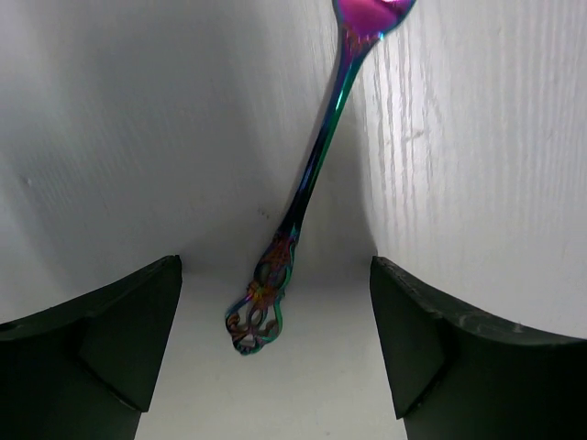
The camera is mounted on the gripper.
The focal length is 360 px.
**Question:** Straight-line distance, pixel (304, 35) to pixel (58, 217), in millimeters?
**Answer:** 115 mm

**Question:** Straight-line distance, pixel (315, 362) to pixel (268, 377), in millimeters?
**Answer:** 25 mm

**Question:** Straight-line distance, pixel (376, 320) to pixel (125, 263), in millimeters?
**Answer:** 105 mm

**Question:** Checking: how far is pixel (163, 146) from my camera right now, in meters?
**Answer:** 0.13 m

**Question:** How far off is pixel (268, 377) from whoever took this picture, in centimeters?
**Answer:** 18 cm

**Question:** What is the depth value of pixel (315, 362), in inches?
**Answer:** 7 in

